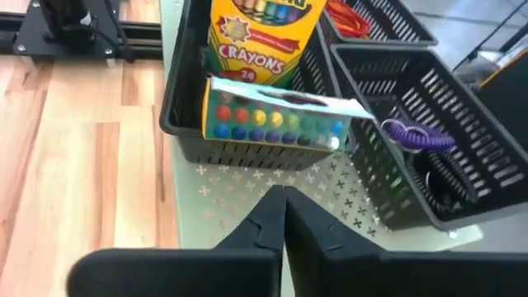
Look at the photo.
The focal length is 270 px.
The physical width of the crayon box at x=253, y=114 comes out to 3.0 cm.
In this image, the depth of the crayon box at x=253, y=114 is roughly 13.7 cm.
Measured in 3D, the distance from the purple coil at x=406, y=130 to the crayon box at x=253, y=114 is 16.3 cm.
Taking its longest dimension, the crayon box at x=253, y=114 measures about 7.7 cm.
